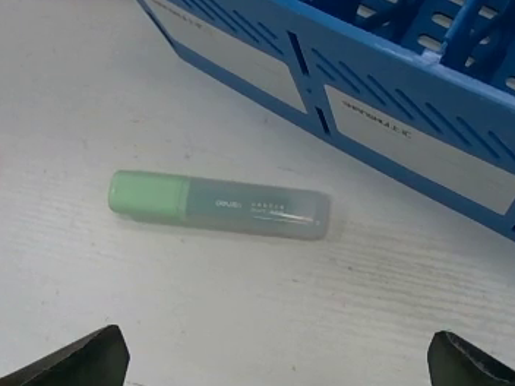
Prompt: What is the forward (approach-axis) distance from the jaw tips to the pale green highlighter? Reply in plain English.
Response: Still 13.5 centimetres.

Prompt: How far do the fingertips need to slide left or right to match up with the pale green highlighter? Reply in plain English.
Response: For the pale green highlighter: 3.6 centimetres to the left.

